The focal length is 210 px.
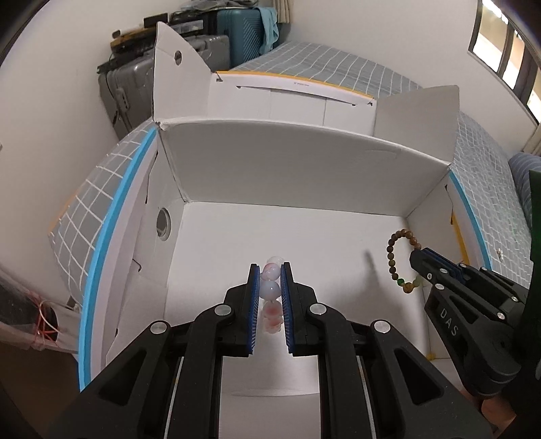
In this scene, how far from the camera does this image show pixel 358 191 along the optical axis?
0.232 meters

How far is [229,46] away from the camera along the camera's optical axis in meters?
0.567

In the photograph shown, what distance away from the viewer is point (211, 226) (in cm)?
23.8

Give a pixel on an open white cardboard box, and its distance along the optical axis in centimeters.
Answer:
(304, 176), 21.5 centimeters

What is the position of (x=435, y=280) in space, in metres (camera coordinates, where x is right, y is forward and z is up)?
(0.123, 0.113, -0.043)

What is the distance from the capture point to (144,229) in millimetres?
152

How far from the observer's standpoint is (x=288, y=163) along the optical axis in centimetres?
20.0

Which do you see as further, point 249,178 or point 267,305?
point 249,178

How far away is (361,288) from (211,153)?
217 millimetres

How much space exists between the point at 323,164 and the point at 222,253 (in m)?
0.142

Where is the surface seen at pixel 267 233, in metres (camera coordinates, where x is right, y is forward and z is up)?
(-0.002, 0.241, -0.014)

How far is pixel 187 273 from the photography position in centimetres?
20.7

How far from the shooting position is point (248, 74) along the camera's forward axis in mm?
320

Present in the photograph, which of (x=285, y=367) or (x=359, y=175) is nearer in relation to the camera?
(x=285, y=367)

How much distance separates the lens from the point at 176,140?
0.553 feet

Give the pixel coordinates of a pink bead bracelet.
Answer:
[270,289]

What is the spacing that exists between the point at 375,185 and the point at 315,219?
86mm

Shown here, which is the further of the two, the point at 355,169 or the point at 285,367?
the point at 355,169

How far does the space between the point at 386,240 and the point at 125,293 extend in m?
0.296
